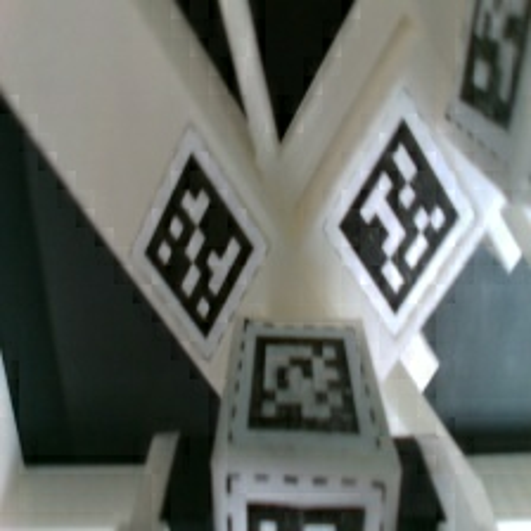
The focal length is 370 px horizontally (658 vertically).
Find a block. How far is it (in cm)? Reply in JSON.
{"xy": [302, 442], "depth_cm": 6.2}
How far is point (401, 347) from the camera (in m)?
0.10
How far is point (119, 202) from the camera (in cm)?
9.8
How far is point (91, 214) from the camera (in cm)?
9.9
